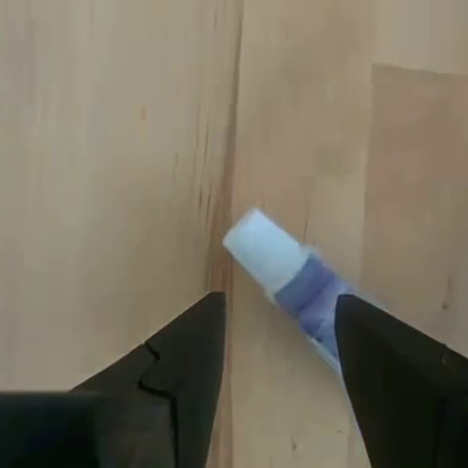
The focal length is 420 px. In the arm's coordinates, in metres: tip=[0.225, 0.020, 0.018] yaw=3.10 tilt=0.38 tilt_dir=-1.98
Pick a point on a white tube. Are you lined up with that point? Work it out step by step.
White tube: pixel (286, 276)
Where the gripper would land: (279, 301)
Gap right in the image ≈ 0.002 m
Gap up in the image ≈ 0.007 m
Image right, in the arm's axes = (cos(yaw), sin(yaw)) = (cos(3.10), sin(3.10)) = (-0.999, 0.042)
Image up, in the arm's axes = (-sin(yaw), cos(yaw)) = (-0.042, -0.999)
Move = gap right × image right + gap up × image up = 0.002 × (-0.999, 0.042) + 0.007 × (-0.042, -0.999) = (-0.002, -0.007) m
New position = tip + move = (0.225, 0.020) + (-0.002, -0.007) = (0.223, 0.013) m
Length of the move = √((-0.002)² + (-0.007)²) = 0.007 m
Lined up (within 0.02 m)? 0.007 < 0.02, so yes
